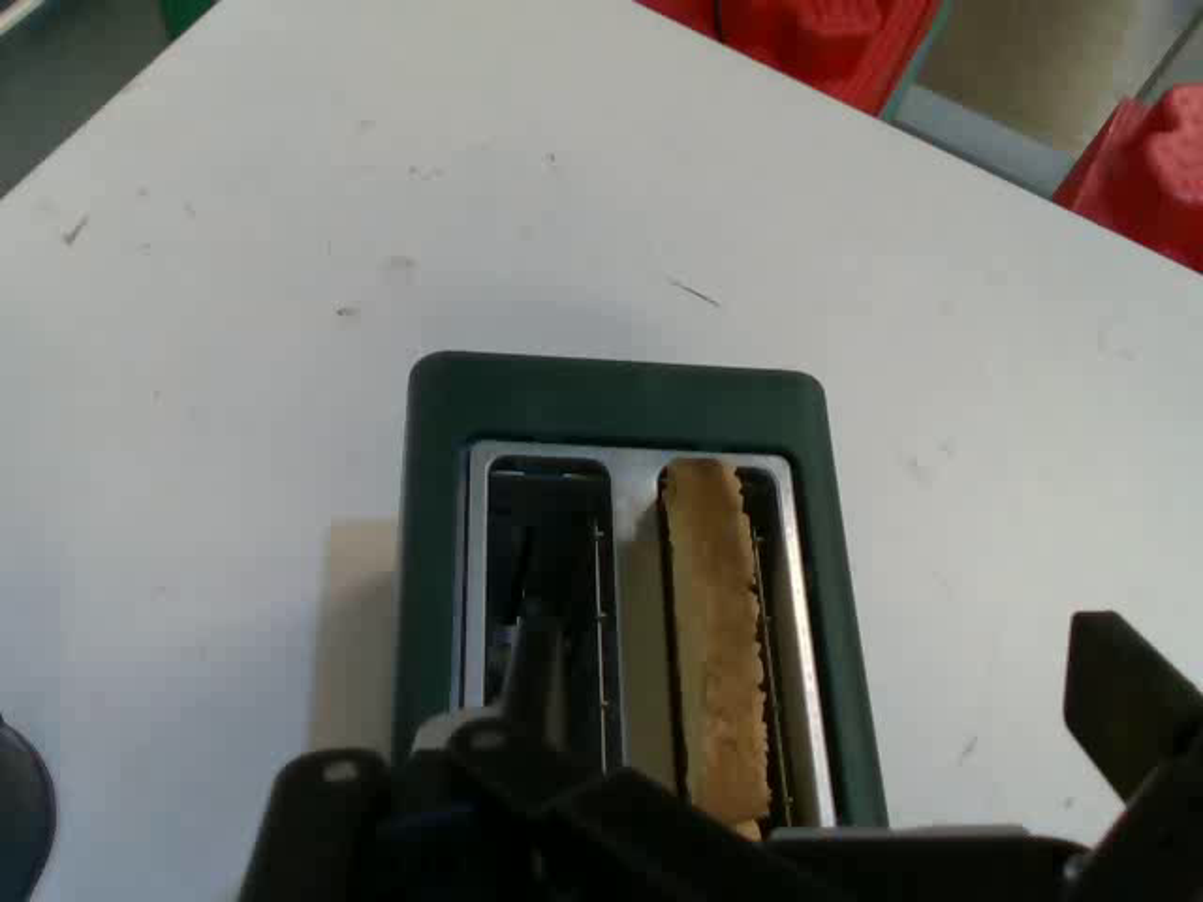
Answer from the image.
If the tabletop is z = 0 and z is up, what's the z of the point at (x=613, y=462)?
15.9 cm
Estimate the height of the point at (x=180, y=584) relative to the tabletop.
0.0 cm
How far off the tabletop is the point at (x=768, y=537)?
15.0 cm
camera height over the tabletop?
43.6 cm
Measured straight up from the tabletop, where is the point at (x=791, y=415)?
15.9 cm
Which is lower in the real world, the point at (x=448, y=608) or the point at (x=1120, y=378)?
the point at (x=1120, y=378)
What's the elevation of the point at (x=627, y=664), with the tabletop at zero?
15.9 cm
